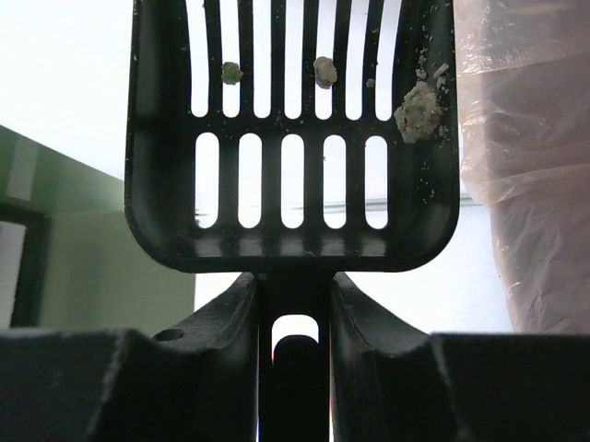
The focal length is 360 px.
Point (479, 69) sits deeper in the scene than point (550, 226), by 3.7 cm.
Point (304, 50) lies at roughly 11.7 cm from the camera.
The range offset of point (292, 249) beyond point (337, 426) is 2.2 cm.
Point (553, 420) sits 3.0 cm from the camera.
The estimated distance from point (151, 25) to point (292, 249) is 8.3 cm.
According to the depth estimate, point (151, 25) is 11.2 cm from the camera.
